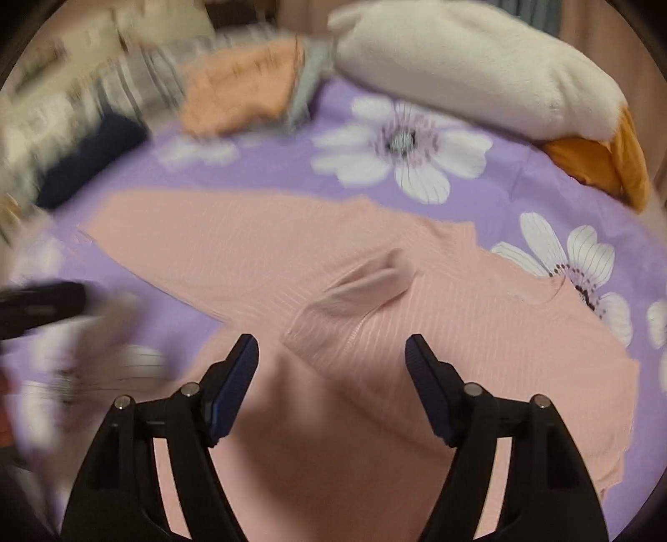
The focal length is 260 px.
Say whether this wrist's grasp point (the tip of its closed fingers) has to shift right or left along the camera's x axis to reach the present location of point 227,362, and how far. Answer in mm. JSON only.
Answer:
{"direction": "left", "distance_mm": 42}

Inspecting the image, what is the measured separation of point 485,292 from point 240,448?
0.21 meters

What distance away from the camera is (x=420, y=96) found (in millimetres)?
292

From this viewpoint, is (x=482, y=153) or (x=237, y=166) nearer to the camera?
(x=482, y=153)

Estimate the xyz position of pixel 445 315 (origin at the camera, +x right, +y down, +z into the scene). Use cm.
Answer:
(7.9, 3.1, 17.0)

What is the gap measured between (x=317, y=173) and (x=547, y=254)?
28.5cm

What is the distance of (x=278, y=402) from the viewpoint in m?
0.14

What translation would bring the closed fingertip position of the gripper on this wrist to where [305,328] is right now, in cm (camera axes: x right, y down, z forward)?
(-2.0, -0.1, 2.9)

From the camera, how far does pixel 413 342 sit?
10.4 cm

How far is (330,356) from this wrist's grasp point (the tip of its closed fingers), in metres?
0.03

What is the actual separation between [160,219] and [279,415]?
10.13 inches

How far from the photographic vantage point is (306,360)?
15.3 cm

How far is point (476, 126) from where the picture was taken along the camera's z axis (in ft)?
0.89

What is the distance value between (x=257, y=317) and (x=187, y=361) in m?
0.06

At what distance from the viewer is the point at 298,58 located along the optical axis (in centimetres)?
31.3

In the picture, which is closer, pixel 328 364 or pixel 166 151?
pixel 328 364

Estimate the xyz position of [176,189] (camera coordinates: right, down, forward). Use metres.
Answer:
(-0.217, -0.113, 0.289)

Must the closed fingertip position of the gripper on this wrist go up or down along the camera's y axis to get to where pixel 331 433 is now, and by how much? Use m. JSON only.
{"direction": "down", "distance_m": 0.058}

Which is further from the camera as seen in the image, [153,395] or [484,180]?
[484,180]

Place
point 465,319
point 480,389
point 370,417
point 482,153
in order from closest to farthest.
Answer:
1. point 480,389
2. point 370,417
3. point 465,319
4. point 482,153

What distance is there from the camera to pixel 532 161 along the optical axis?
0.758 ft

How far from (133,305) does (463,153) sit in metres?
0.41

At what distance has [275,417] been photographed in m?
0.13

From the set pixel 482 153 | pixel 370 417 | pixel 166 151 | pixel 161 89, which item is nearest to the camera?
pixel 370 417

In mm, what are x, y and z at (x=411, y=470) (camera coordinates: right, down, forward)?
(45, 116, 111)

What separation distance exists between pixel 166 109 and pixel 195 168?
20.73 inches

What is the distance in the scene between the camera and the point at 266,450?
12.0 cm
